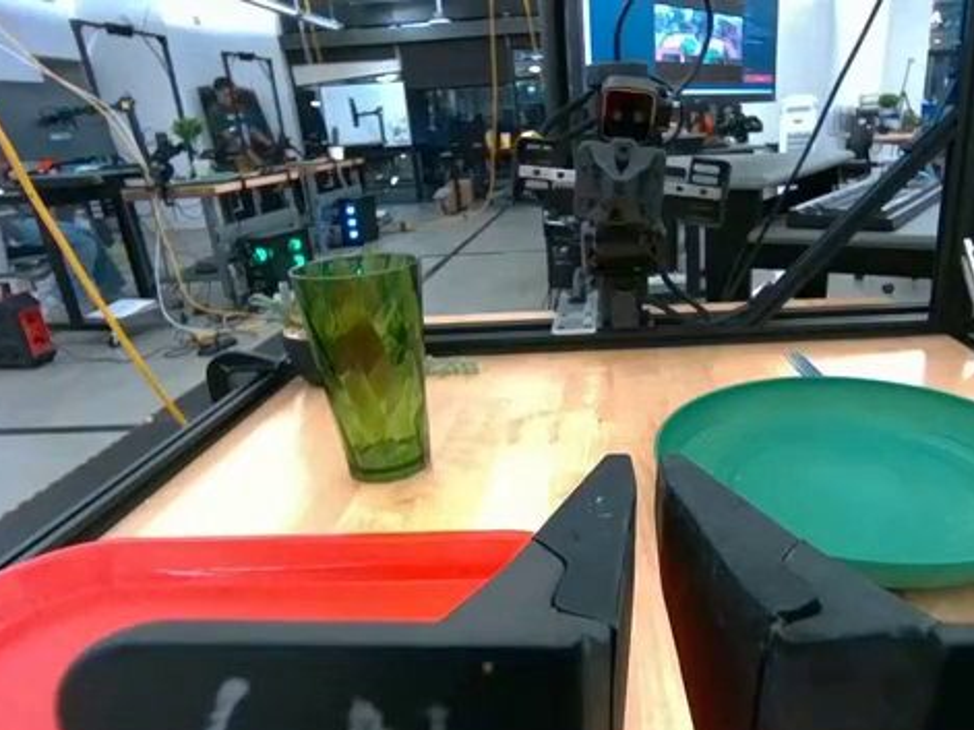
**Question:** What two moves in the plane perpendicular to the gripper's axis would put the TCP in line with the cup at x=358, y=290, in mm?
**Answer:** left: 163 / down: 42

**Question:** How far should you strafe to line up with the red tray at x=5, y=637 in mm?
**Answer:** left: 322

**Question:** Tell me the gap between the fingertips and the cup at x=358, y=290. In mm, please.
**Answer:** 381

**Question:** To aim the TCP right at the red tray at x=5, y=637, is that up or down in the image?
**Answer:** down

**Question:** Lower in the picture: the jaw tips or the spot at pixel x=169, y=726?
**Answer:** the spot at pixel x=169, y=726

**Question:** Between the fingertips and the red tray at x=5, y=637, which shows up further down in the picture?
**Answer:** the red tray at x=5, y=637

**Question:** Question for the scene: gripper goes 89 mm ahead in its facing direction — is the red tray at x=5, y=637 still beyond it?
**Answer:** yes

